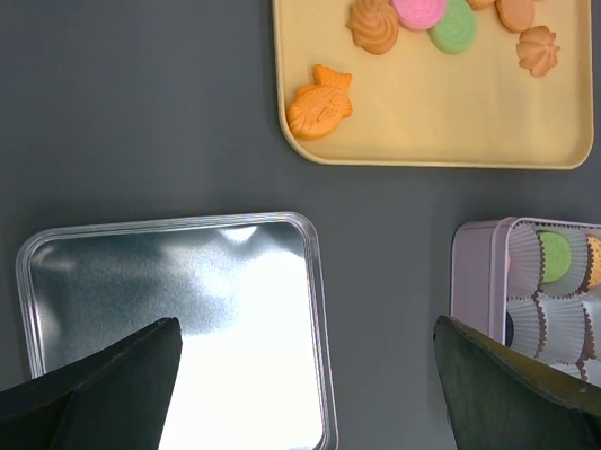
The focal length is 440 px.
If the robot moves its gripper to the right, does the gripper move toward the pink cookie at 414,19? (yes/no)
Yes
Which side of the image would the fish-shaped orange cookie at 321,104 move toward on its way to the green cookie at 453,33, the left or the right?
Right
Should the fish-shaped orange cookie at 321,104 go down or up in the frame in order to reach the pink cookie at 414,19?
Up
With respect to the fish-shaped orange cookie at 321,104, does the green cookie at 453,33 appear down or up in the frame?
Up
